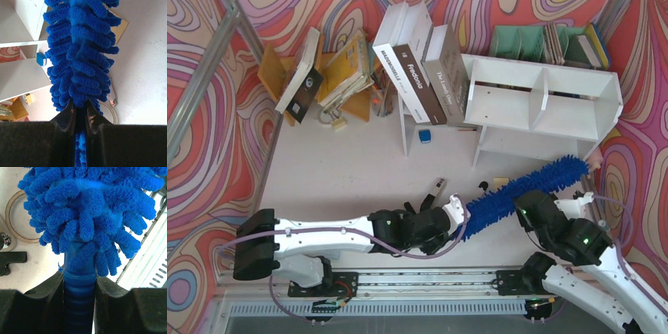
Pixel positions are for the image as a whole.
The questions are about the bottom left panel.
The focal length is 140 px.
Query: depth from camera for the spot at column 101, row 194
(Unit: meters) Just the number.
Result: 0.078
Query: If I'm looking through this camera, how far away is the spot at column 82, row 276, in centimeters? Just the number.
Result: 9.6
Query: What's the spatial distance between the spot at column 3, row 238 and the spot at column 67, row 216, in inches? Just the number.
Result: 6.7
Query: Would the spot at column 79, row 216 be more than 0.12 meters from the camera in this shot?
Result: No
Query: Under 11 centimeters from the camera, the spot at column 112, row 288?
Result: Yes
